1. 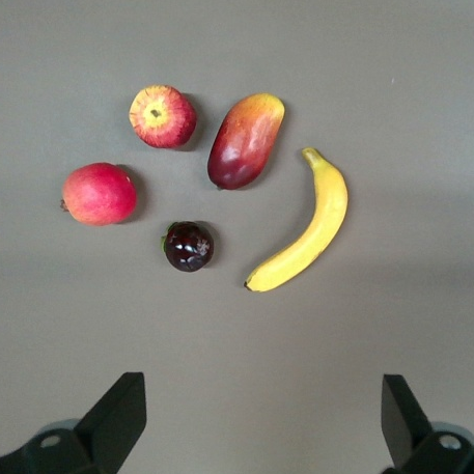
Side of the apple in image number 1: left.
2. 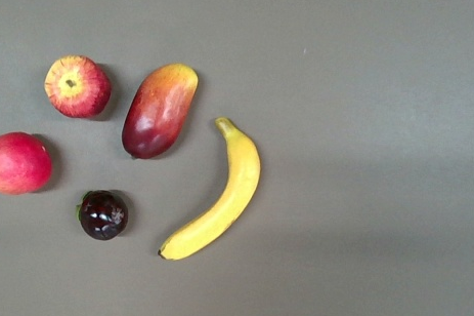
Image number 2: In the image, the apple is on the left.
